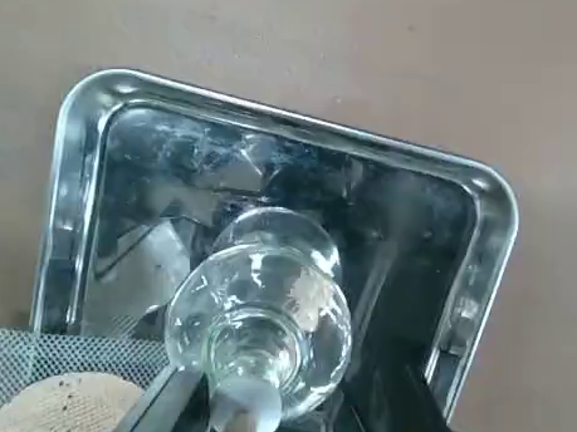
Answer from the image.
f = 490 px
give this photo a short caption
clear glassware on a metal tray
Say the depth of the shiny metal tray at [67, 186]. Measure in centimetres. Return JSON.
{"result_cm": 23.1}
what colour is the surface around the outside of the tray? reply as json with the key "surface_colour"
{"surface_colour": "brown"}
Find the real distance, not the image one, between the shiny metal tray at [67, 186] and the spot at pixel [376, 59]. Measure in centimetres. Return JSON.
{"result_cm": 15.3}
How far does the camera sit from the spot at pixel [434, 308]? Measure in centimetres. Return JSON.
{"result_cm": 24.1}
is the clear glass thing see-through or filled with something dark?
it's see-through, with nothing dark filling it.
